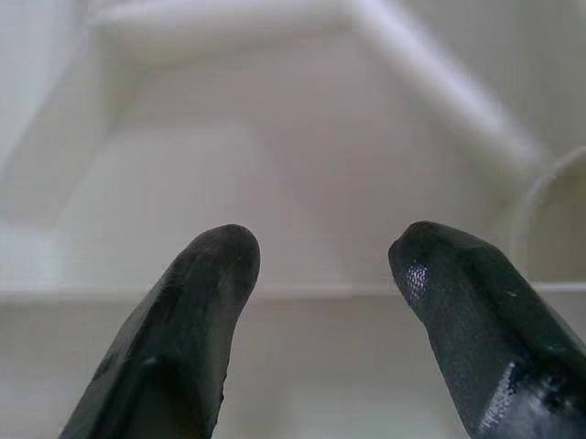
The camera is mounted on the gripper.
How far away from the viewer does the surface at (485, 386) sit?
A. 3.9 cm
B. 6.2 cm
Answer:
B
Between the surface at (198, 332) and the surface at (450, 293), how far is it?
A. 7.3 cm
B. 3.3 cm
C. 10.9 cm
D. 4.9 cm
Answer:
D
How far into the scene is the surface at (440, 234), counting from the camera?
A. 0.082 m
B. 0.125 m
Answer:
A
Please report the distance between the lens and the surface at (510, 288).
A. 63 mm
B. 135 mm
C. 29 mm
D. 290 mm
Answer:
A
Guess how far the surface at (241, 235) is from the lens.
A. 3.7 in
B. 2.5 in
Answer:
A
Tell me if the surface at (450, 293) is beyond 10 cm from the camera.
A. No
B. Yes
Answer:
A
